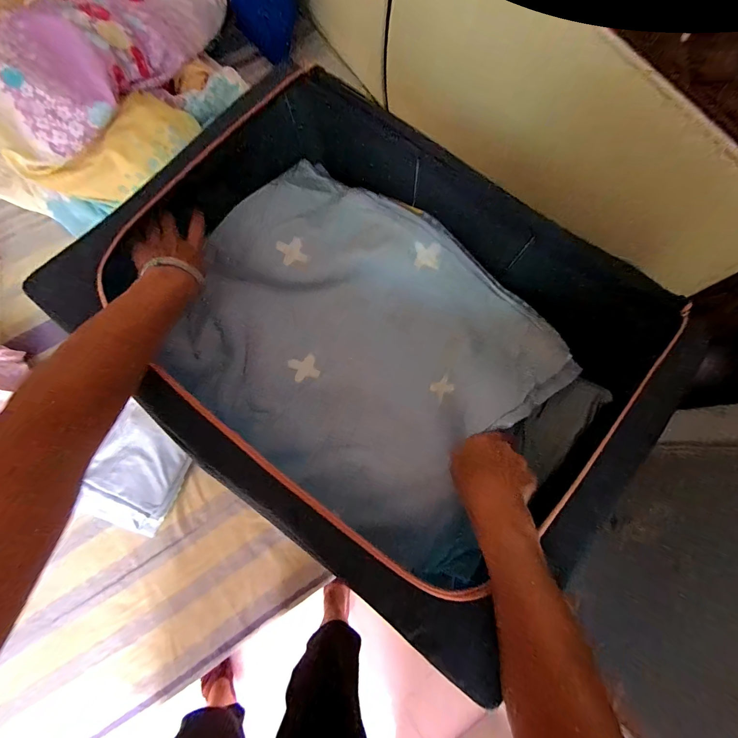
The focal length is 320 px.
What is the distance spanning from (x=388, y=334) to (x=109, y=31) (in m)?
0.882

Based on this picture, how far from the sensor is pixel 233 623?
615 mm

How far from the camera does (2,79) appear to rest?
23.65 inches

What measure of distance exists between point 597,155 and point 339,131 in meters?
0.526

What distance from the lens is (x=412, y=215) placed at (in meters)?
0.480

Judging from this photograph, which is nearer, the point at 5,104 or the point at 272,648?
the point at 5,104

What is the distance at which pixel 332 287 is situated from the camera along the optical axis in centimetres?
49.3

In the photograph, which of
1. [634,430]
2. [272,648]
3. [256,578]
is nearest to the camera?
[634,430]

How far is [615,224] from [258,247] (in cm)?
65.8

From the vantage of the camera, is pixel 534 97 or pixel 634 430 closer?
pixel 634 430

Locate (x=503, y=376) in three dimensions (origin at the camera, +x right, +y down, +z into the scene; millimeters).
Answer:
(183, 11, 438)

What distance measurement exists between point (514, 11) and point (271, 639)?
5.677ft

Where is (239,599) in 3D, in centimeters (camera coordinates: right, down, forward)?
(-25.2, 44.8, 62.4)

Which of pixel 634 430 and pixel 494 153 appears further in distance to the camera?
pixel 494 153

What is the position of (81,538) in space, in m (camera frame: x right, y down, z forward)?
(-0.596, 0.352, 0.667)

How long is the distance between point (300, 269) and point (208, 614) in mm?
671

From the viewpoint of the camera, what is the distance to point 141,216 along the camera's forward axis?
364mm

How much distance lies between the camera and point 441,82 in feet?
2.466

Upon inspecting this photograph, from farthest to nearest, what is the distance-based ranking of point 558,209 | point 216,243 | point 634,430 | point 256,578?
point 558,209 → point 256,578 → point 634,430 → point 216,243

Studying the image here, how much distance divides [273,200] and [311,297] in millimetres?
164

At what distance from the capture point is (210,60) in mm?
870

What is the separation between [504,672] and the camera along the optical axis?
0.248 metres

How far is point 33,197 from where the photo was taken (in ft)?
2.646
